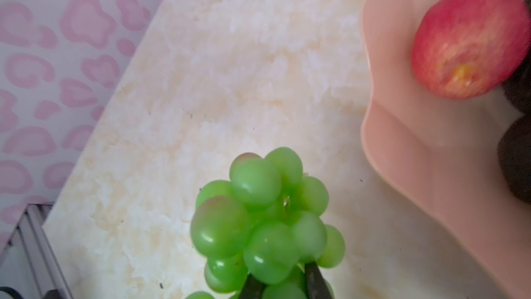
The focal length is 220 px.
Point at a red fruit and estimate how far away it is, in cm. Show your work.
Pixel: (474, 36)
Endpoints: (441, 0), (501, 83)
Size in the image = √((501 - 441)² + (83 - 0)²) = 102 px
Actual size ≈ 5.5 cm
Depth = focal length · actual size / size in the image = 220 · 5.5 / 102 = 11.9 cm
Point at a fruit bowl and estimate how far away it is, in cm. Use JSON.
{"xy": [429, 138], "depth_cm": 14.6}
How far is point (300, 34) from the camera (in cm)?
25.8
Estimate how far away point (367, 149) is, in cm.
12.1
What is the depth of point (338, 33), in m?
0.236
